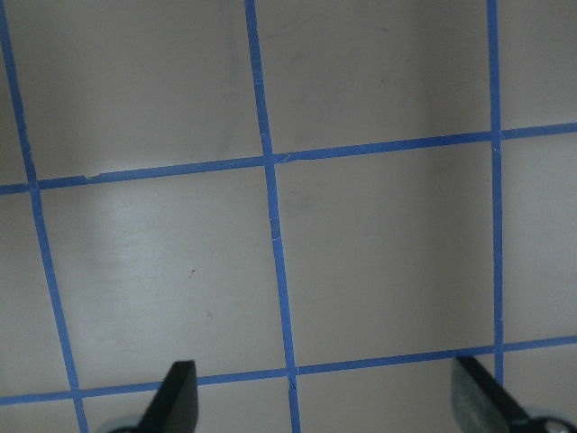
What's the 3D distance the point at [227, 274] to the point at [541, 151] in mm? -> 362 mm
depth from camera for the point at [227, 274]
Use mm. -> 461 mm
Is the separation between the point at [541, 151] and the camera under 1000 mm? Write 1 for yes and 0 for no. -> 1
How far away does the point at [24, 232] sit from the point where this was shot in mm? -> 447 mm
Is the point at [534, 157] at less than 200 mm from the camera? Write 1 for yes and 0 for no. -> 0
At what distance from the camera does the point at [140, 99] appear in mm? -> 427 mm
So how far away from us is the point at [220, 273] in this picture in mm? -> 460 mm
